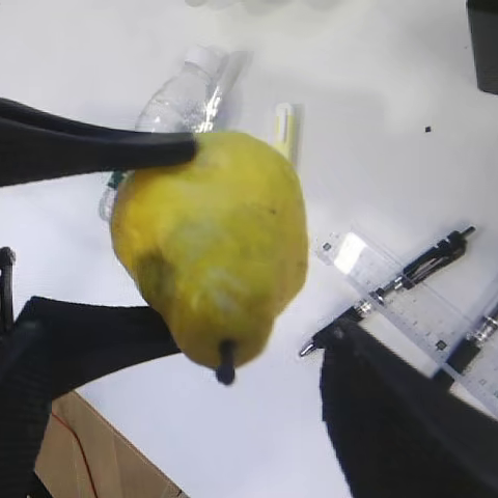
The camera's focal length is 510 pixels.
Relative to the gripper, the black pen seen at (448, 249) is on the right.
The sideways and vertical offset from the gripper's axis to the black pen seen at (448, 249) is 7 inches right and 3 inches down.
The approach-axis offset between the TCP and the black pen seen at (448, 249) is 8 inches.
